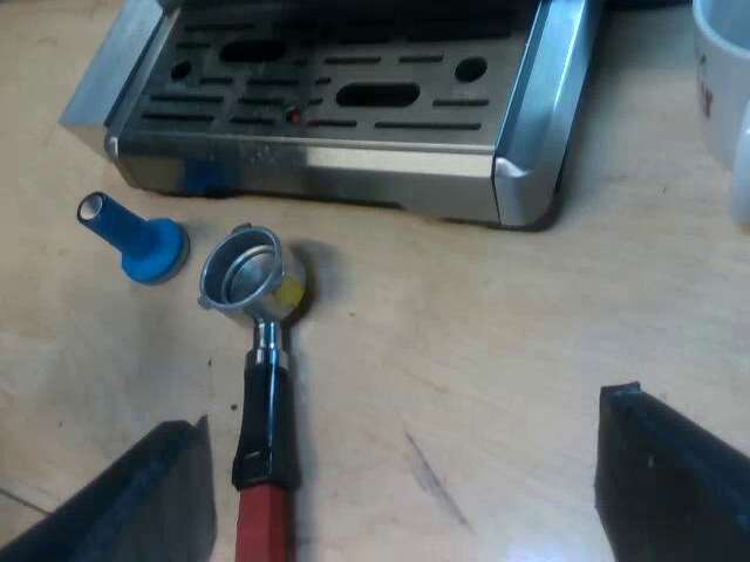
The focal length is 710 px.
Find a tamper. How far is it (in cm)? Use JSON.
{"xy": [135, 240], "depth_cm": 49.0}
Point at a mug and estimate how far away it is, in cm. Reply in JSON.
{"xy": [727, 82], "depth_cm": 32.8}
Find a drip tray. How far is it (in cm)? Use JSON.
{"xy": [340, 111], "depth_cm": 43.7}
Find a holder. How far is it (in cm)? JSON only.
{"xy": [264, 398], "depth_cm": 41.1}
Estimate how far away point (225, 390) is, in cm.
45.3
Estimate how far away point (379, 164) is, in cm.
41.1
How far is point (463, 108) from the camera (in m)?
0.40
